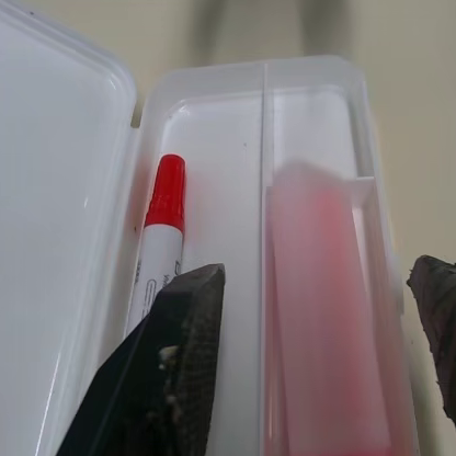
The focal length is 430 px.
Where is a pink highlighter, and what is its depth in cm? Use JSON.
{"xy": [341, 455], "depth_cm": 10.1}
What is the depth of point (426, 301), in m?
0.094
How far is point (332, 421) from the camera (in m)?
0.105
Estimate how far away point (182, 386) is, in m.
0.065
